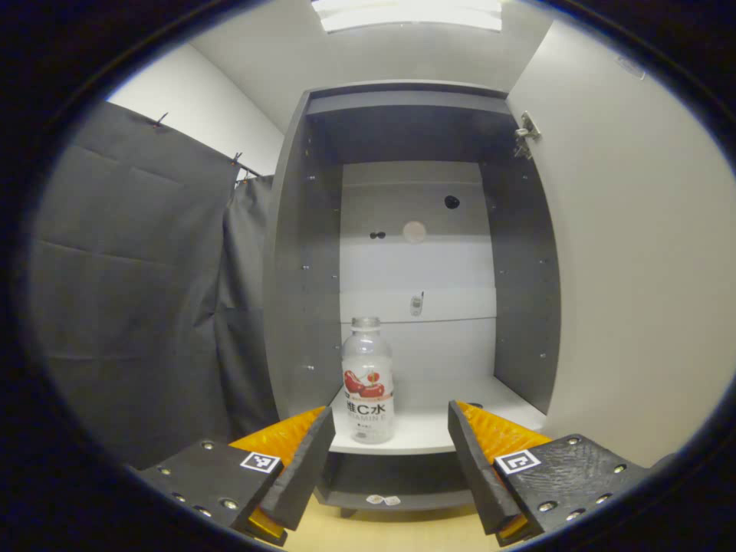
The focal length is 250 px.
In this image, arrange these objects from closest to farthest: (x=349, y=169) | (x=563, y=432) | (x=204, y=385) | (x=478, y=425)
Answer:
(x=478, y=425) < (x=563, y=432) < (x=349, y=169) < (x=204, y=385)

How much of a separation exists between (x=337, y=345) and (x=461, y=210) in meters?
0.46

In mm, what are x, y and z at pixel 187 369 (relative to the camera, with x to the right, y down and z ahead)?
(-715, 402, 701)

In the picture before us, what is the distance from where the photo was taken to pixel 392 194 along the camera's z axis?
0.57 meters

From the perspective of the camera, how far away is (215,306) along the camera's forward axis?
90.1cm

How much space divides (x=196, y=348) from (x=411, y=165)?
104.2cm

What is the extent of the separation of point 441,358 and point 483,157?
562 millimetres

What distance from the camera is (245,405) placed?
0.83 m

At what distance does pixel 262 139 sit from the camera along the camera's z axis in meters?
1.85

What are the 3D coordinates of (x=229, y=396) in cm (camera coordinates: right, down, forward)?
(-62.3, 59.4, 83.5)

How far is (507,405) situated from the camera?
319mm

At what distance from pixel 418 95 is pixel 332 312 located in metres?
0.49

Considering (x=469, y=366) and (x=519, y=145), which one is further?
(x=469, y=366)

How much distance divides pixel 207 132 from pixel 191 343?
5.135 ft

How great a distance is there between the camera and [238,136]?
1511mm

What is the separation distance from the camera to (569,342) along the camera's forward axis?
0.21 m

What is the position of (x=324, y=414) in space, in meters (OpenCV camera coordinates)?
(-0.027, 0.092, 0.122)

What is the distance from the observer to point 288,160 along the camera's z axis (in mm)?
283

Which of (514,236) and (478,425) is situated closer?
(478,425)

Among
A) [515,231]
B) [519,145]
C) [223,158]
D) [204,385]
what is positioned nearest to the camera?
[519,145]

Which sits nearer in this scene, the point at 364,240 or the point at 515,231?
the point at 515,231

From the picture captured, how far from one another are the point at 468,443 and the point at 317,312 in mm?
343

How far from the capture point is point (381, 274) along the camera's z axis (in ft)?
1.81
